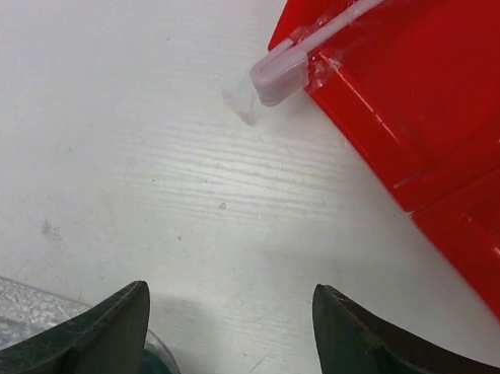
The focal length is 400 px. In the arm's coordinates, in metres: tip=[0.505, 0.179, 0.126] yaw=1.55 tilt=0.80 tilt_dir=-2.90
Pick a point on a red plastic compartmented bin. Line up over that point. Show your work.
Red plastic compartmented bin: at (445, 88)
Where the gripper would land: (278, 253)
Error right in the picture ≈ 0.093 m
Error up in the picture ≈ 0.097 m
Picture right, in the arm's axes = (cos(yaw), sin(yaw)) = (cos(1.55), sin(1.55)) = (0.021, 1.000)
Picture up, in the arm's axes = (-sin(yaw), cos(yaw)) = (-1.000, 0.021)
Move = error right × picture right + error up × picture up = 0.093 × (0.021, 1.000) + 0.097 × (-1.000, 0.021) = (-0.095, 0.095) m
New position = tip + move = (0.505, 0.179) + (-0.095, 0.095) = (0.410, 0.274) m
Distance to move = √((-0.095)² + 0.095²) = 0.134 m
Lined up already (within 0.02 m)? 0.134 ≥ 0.02, so no
